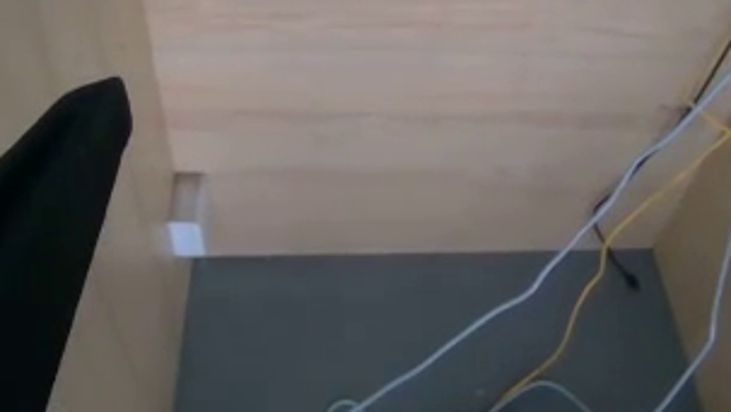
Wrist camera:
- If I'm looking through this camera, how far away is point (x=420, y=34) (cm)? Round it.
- 92 cm
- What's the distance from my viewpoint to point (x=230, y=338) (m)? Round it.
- 1.19 m
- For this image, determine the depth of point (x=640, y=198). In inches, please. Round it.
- 47 in
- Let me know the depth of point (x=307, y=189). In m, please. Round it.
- 1.13 m
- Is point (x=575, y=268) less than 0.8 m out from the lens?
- no
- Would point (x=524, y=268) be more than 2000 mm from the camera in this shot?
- no
